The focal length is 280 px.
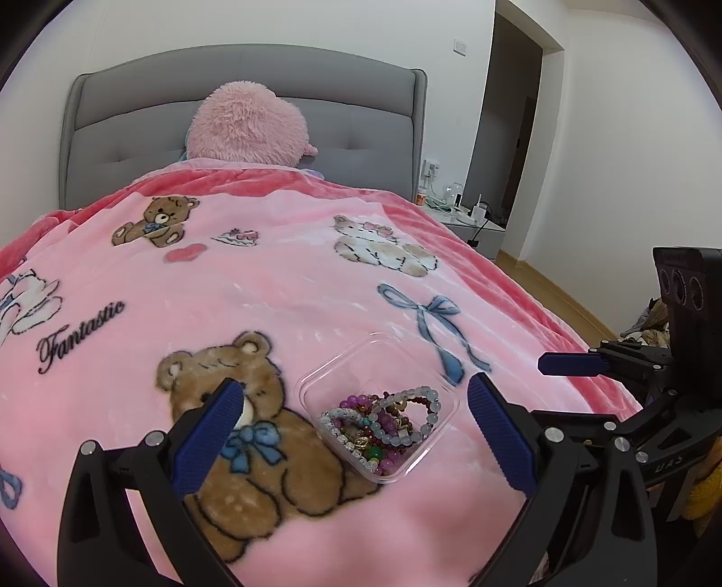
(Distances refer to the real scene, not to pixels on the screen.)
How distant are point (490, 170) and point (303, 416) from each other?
13.154 feet

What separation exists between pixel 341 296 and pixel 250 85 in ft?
2.534

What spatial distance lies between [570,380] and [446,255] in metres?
0.378

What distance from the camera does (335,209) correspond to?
0.686 meters

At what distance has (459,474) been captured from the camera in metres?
0.200

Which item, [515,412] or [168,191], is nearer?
[515,412]

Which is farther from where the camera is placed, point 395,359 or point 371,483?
point 395,359

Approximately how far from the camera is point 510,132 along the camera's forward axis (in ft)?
9.656

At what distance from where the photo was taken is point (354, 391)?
26.3 centimetres

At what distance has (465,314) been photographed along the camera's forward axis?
1.347 feet

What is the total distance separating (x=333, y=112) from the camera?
0.867 meters

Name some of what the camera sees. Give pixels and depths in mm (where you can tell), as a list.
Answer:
- pink plush pillow (247, 126): 664 mm
- bedside table (469, 221): 1131 mm
- clear plastic tray (361, 361)
- pink blanket (293, 293): 376 mm
- grey headboard (135, 108)

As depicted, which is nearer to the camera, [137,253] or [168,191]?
[137,253]

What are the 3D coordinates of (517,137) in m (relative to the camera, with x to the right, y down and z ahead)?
(2.348, -2.435, 3.012)

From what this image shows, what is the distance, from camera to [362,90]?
873mm

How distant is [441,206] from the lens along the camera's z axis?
126.2cm

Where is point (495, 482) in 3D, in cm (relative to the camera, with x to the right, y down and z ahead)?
(12.7, 16.5, 19.2)

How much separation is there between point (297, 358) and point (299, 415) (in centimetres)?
6.9
